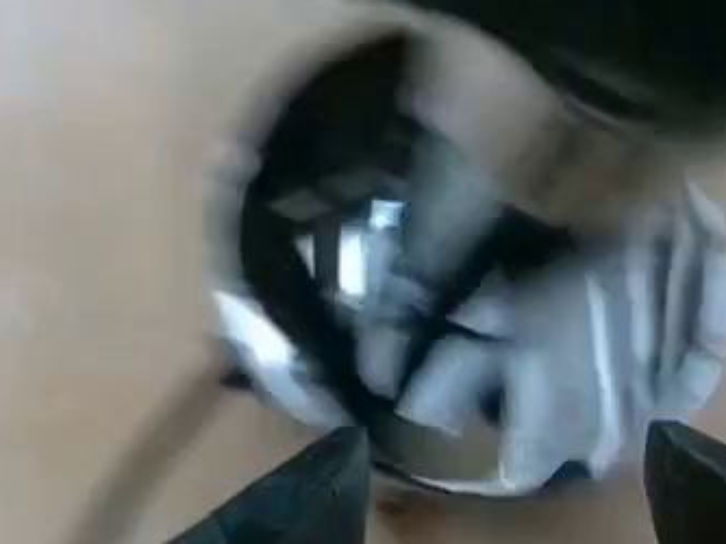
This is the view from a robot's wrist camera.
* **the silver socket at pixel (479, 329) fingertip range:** 0.026m
